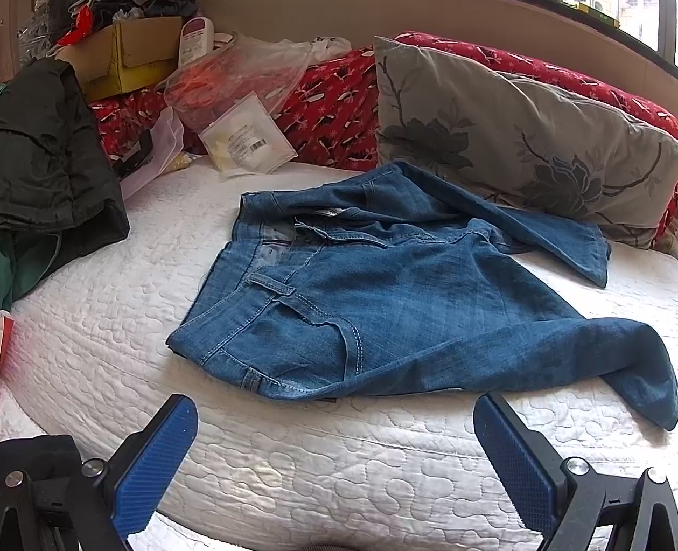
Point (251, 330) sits 29 cm from the camera.
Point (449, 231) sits 40 cm from the camera.
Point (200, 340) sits 28 cm from the camera.
